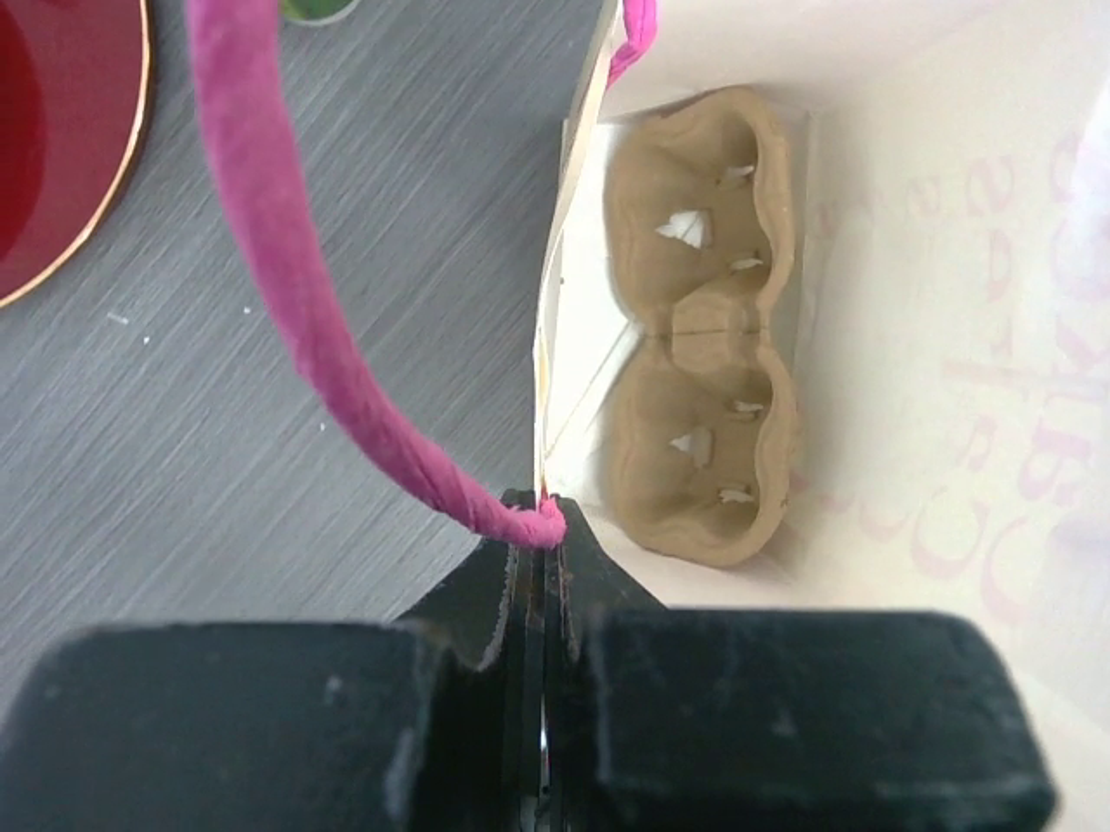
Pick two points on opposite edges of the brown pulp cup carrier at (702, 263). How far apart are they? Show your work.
Real span ~ 21.6 cm
Edges: (702, 99), (702, 562)
Span in the image = 562 - 99 = 463 px
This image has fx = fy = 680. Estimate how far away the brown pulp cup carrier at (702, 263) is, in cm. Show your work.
Depth = focal length * real span / span in the image = 680 * 21.6 / 463 = 31.7 cm
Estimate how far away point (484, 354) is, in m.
0.373
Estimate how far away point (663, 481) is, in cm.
35.6
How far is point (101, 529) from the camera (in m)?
0.375
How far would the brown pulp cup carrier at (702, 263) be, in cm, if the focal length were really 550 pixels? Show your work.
Depth = focal length * real span / span in the image = 550 * 21.6 / 463 = 25.7 cm
